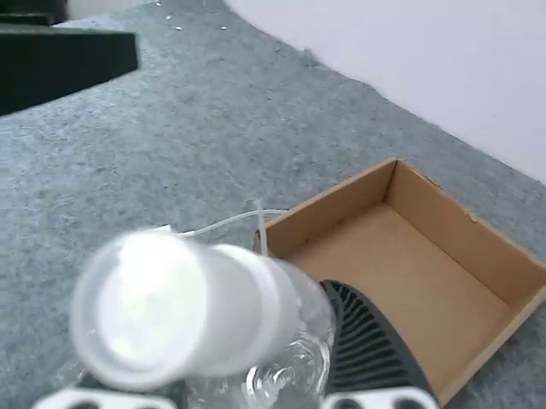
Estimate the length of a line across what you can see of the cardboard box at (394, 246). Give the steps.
Actual size ~ 15.6 cm
Edges: (329, 189), (503, 343)
Size in pixels = sqrt((503 - 329)**2 + (343 - 189)**2) = 232 px
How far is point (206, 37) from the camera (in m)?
0.568
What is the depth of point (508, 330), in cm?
24.0
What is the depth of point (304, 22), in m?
0.544
